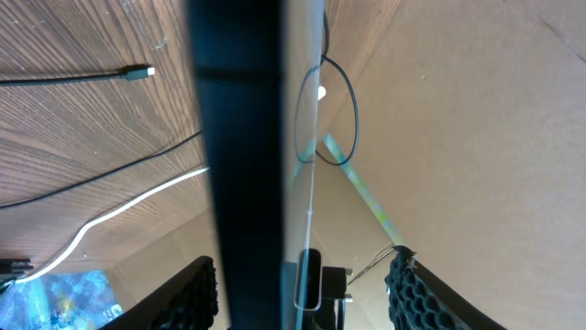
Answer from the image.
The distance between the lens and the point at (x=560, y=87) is 37.6 cm.
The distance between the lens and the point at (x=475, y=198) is 60.9 cm.
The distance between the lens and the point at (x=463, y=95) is 50.0 cm.
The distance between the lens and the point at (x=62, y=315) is 86.1 cm.
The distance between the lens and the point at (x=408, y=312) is 7.5 cm.
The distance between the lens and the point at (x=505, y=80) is 42.9 cm.
